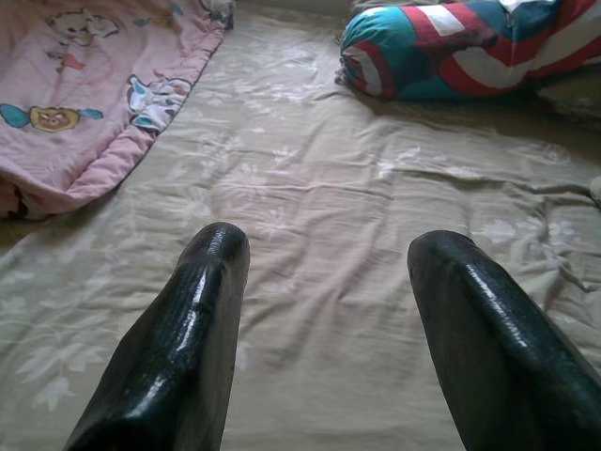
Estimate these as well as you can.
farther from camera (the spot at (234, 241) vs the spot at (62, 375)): the spot at (62, 375)
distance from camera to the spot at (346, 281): 49.7cm
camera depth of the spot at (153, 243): 50.4cm
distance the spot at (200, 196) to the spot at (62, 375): 29.9cm
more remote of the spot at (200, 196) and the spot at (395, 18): the spot at (395, 18)
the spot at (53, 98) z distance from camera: 67.9cm
